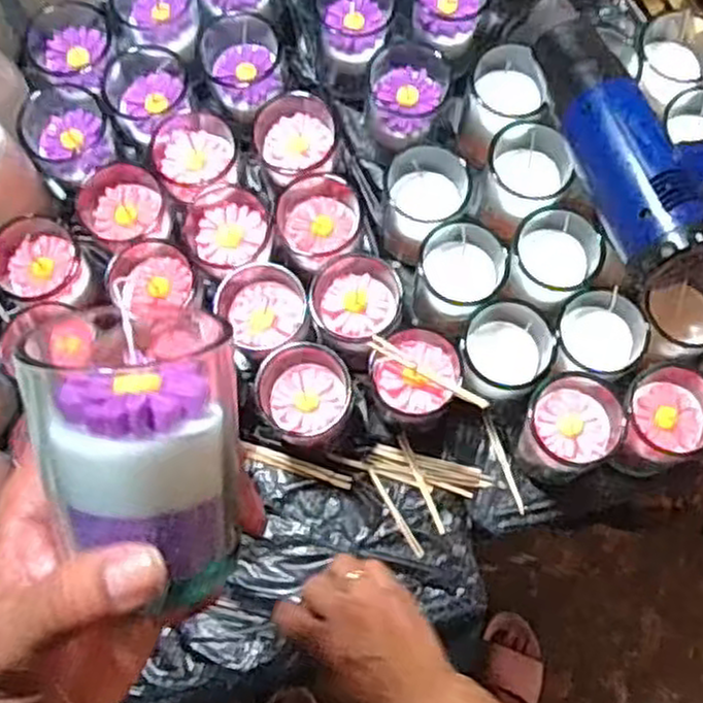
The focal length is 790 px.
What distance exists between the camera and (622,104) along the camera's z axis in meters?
0.573

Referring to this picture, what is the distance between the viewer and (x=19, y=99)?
65.7 cm

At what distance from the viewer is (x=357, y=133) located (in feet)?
2.442

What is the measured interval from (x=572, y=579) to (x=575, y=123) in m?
0.919

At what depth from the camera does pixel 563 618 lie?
128.4 centimetres

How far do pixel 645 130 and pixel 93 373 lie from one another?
0.447 meters

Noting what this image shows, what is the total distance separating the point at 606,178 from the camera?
0.573m

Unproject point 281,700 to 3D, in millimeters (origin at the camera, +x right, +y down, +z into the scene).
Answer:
(-109, 546, 1207)

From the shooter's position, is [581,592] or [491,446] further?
[581,592]

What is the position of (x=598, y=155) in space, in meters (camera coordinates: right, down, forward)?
(0.181, -0.143, 0.580)

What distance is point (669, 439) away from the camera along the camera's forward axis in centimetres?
58.9

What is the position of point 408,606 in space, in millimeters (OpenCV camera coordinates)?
(39, 172, 522)

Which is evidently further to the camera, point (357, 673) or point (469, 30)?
point (469, 30)

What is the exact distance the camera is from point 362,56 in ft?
2.261

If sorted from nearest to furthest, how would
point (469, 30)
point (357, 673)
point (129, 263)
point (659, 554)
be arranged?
point (357, 673) → point (129, 263) → point (469, 30) → point (659, 554)

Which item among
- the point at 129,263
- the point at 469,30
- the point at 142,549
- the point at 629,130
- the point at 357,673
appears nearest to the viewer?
the point at 142,549

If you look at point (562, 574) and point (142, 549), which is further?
point (562, 574)

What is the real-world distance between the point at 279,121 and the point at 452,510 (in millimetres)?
352

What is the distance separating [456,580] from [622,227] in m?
0.304

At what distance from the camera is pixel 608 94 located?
57.8 centimetres

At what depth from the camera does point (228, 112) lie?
0.707 m

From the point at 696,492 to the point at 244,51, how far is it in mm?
720

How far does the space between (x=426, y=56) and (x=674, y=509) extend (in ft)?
1.993
